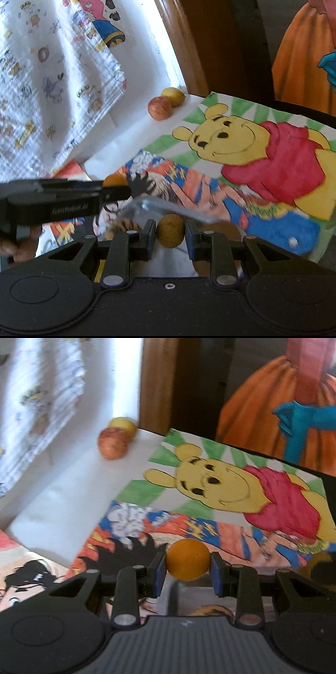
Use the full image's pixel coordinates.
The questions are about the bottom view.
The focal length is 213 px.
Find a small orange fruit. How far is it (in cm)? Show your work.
Position in the image: (187, 560)
Endpoints: (187, 581), (189, 538)
Size in pixels = sqrt((189 - 187)^2 + (581 - 538)^2) = 43 px
True size ≈ 3.1 cm
Depth = focal length * true size / size in pixels = 213 * 3.1 / 43 = 15.4 cm
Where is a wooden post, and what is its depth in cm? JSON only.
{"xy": [157, 363], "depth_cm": 37.2}
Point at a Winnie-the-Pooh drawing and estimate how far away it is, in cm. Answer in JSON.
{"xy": [231, 490], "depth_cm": 36.9}
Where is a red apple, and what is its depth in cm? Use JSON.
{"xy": [113, 442], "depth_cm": 36.7}
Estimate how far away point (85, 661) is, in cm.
3.7
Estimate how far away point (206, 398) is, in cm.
61.4
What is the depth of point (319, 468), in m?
0.67
